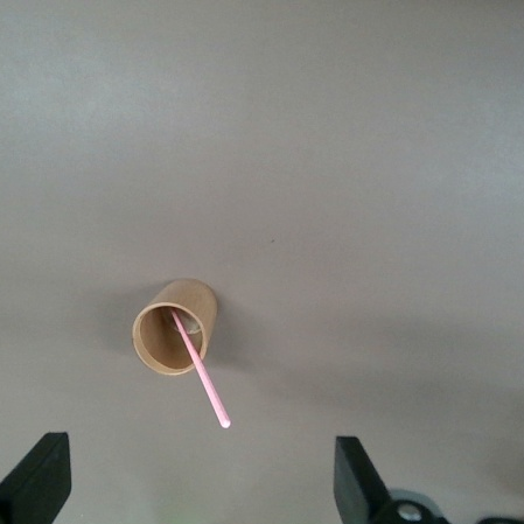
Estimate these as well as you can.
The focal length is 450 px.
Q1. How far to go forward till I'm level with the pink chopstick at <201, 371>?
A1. 29.2 cm

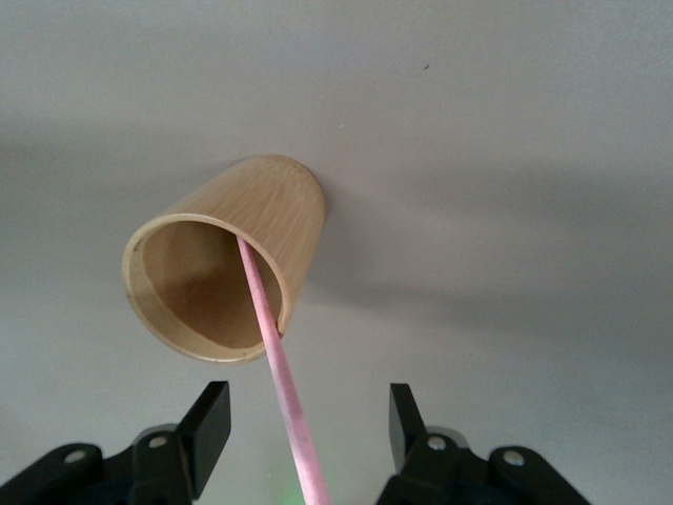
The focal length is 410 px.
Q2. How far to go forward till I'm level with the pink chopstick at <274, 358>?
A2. 2.1 cm

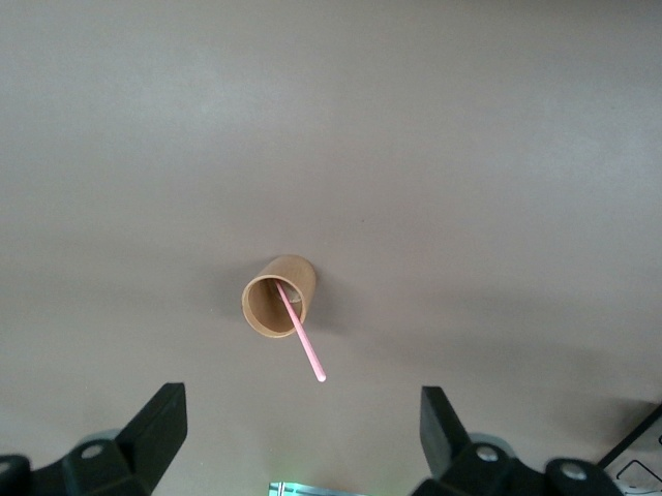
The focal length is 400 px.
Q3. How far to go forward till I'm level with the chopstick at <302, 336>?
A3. 29.8 cm

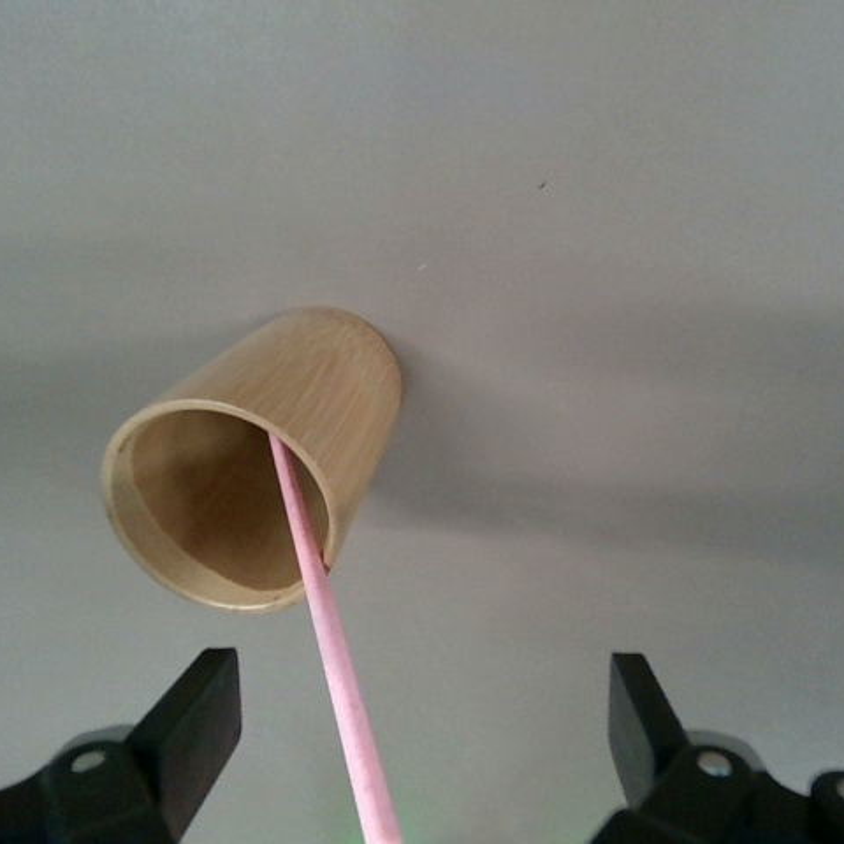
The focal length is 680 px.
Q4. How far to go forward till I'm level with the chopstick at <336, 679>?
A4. 3.3 cm

